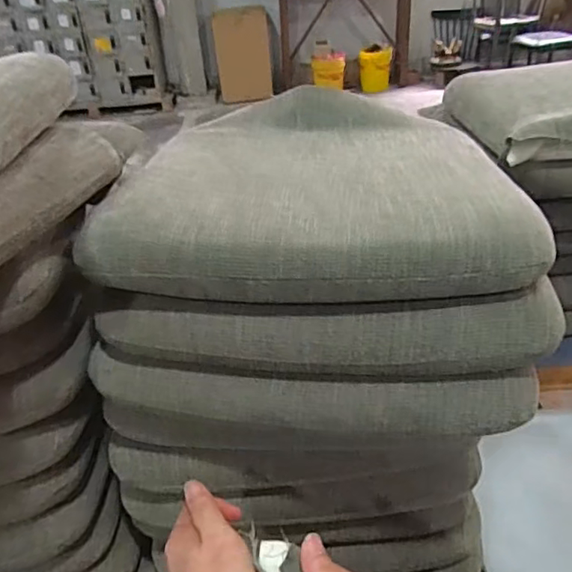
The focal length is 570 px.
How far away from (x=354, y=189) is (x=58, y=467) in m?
0.434

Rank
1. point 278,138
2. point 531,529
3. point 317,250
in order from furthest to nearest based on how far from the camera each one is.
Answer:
point 531,529
point 278,138
point 317,250

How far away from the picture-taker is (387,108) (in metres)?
0.804

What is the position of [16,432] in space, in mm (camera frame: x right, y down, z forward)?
(-271, 147, 560)

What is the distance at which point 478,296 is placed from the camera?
1.605 ft

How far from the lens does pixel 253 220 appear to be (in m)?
0.504

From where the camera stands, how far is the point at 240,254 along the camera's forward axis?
18.71 inches

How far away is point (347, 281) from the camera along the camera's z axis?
0.469 m

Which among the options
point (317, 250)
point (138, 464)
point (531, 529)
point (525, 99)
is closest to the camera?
point (317, 250)

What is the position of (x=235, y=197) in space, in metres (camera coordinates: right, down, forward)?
(-0.049, -0.085, 0.551)

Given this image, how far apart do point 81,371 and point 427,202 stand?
38.2cm

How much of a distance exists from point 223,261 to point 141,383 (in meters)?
0.159

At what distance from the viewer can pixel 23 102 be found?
1.667ft

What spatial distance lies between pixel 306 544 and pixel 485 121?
792 mm

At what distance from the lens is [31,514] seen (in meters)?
0.608

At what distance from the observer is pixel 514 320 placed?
19.10 inches

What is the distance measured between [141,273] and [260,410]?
0.164 meters

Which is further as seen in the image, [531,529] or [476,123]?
[476,123]

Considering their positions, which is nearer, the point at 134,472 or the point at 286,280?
the point at 286,280

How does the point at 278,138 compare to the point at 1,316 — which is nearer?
the point at 1,316

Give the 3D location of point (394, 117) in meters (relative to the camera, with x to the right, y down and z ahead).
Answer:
(0.149, -0.230, 0.793)

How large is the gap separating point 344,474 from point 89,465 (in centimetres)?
30.6

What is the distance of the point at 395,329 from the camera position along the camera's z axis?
486 millimetres
